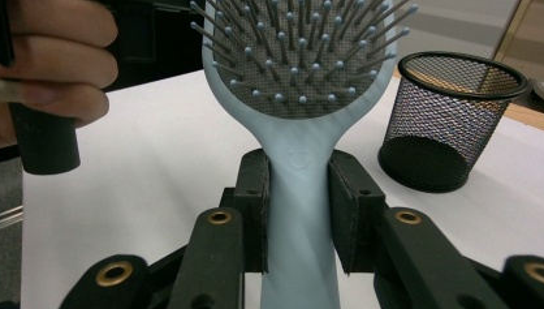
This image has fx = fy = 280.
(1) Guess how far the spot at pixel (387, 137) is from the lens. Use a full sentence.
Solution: In camera coordinates, the spot at pixel (387, 137) has a depth of 272mm.
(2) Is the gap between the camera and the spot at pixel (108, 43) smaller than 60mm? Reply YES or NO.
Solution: NO
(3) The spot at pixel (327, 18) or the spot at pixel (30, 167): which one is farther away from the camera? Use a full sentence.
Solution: Between the spot at pixel (327, 18) and the spot at pixel (30, 167), the more distant from the lens is the spot at pixel (30, 167).
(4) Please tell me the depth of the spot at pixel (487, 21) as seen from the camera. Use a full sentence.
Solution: The photo places the spot at pixel (487, 21) at a depth of 1135mm.
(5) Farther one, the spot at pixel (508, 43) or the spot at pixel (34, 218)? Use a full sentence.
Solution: Of the spot at pixel (508, 43) and the spot at pixel (34, 218), the camera is farther from the spot at pixel (508, 43).
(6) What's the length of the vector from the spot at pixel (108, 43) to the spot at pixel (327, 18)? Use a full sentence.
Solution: The 3D distance between the spot at pixel (108, 43) and the spot at pixel (327, 18) comes to 128mm.
